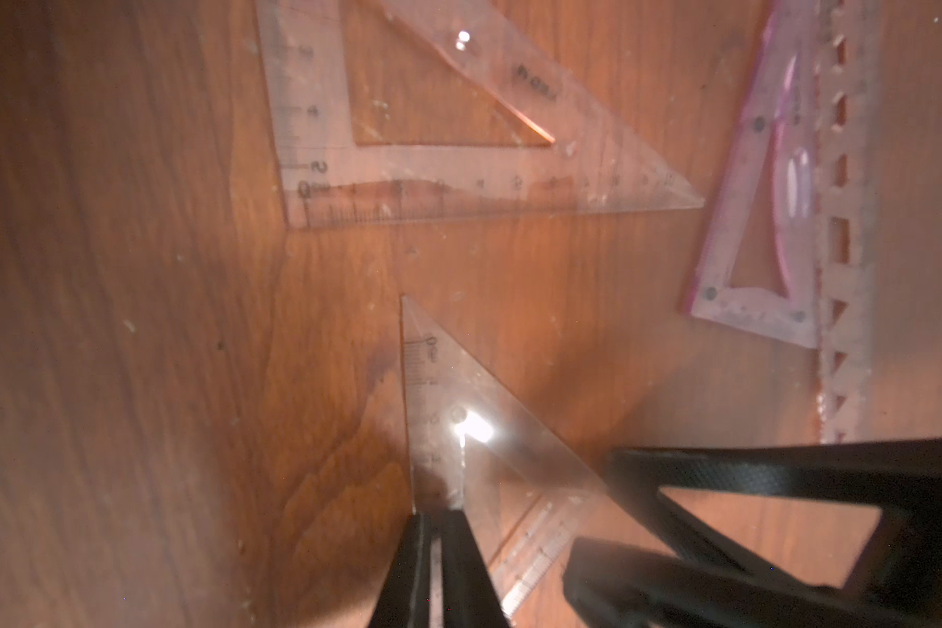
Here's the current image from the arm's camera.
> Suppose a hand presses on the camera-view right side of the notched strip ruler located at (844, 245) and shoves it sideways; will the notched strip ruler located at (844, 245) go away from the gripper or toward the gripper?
Toward the gripper
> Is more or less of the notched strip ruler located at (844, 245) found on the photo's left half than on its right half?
Less
